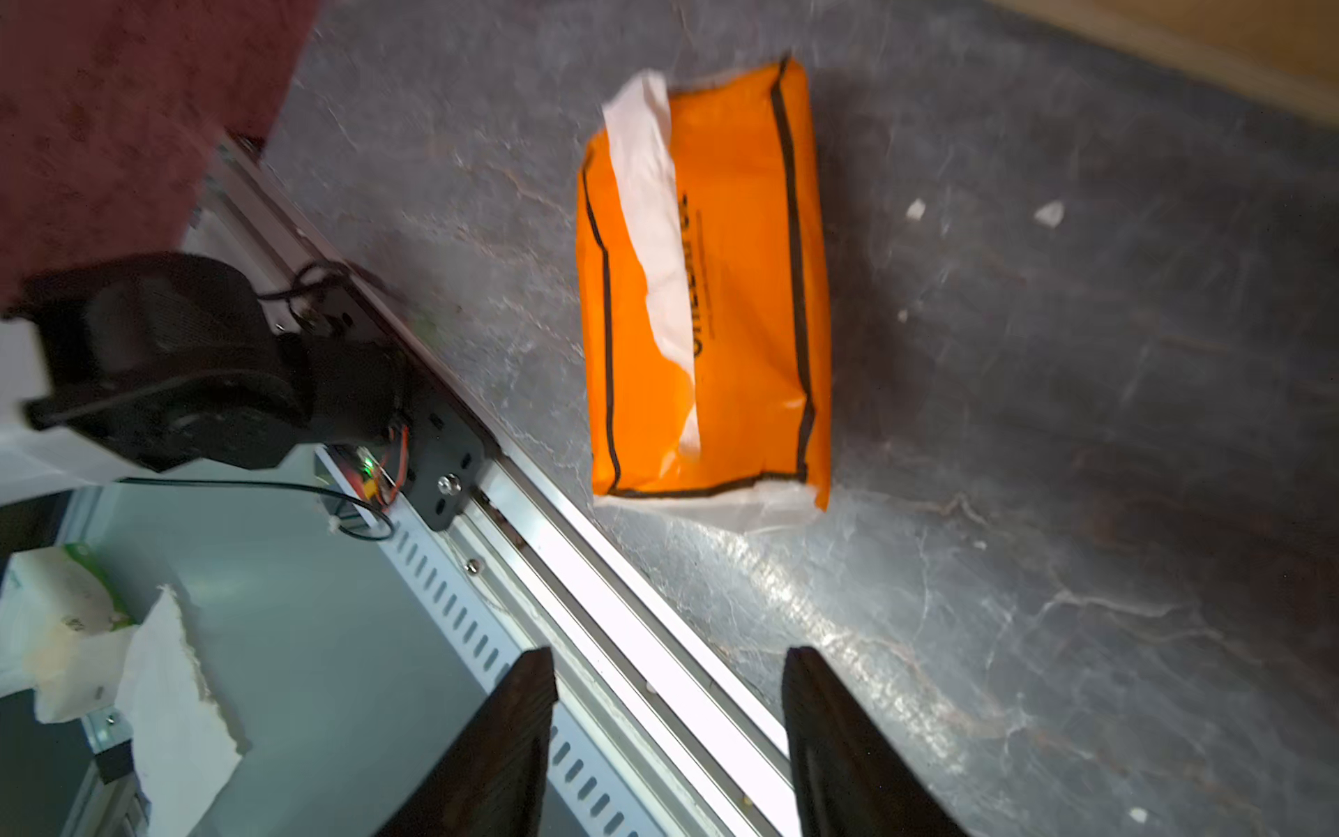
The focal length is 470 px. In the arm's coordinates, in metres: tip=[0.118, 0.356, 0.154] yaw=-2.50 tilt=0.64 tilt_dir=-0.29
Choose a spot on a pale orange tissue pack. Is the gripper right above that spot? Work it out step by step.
Pale orange tissue pack: pixel (699, 219)
Where the gripper would land: (785, 535)
Gap right in the picture ≈ -0.013 m
Gap up in the picture ≈ 0.113 m
Picture right, in the arm's axes = (cos(yaw), sin(yaw)) = (cos(-2.50), sin(-2.50)) = (-0.801, -0.598)
Picture up, in the arm's axes = (-sin(yaw), cos(yaw)) = (0.598, -0.801)
Move = gap right × picture right + gap up × picture up = -0.013 × (-0.801, -0.598) + 0.113 × (0.598, -0.801) = (0.078, -0.083) m
Target = tip + move = (0.118, 0.356) + (0.078, -0.083) = (0.196, 0.273) m
Length of the move = √(0.078² + (-0.083)²) = 0.114 m
Lined up (within 0.02 m)? 0.114 ≥ 0.02, so no
